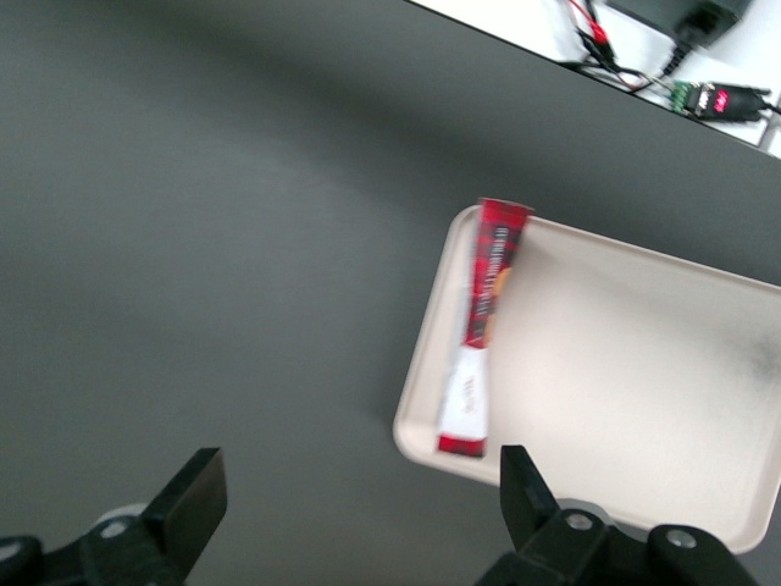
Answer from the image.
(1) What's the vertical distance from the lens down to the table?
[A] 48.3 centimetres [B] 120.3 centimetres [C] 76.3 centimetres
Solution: A
